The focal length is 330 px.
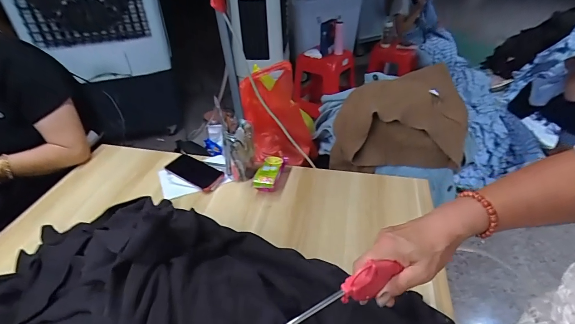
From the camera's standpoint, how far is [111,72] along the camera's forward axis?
1.871 m

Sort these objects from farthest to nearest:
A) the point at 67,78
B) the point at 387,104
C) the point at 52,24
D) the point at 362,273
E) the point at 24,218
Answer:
the point at 52,24
the point at 67,78
the point at 387,104
the point at 24,218
the point at 362,273

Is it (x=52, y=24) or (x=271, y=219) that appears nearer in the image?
(x=271, y=219)

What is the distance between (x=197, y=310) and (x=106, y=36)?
1.848m

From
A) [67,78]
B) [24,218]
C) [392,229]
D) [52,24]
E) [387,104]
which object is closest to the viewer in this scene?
[392,229]

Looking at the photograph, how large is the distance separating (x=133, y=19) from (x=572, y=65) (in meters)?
2.248

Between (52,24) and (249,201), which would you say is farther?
(52,24)

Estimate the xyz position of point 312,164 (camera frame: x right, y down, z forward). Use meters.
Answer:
(0.071, 0.009, 0.951)

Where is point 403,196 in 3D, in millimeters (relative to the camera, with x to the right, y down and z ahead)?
(302, 90, 856)

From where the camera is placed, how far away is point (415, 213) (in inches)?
33.38

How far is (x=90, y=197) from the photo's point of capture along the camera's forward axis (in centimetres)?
79.6

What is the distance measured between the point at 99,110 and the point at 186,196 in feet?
2.197

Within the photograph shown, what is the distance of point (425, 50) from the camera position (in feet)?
8.644

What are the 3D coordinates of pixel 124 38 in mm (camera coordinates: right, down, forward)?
(-888, -670, 1790)

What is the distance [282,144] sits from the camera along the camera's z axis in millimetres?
1068

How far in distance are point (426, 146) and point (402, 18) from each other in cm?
203.0

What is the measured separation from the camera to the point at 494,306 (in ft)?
4.406

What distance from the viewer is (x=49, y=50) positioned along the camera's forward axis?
5.599 ft

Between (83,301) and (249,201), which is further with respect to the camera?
(249,201)

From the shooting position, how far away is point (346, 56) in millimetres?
2170

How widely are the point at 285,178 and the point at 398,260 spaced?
53.8 cm

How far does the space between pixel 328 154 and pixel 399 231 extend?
2.440 feet

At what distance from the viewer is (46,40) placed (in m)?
1.684
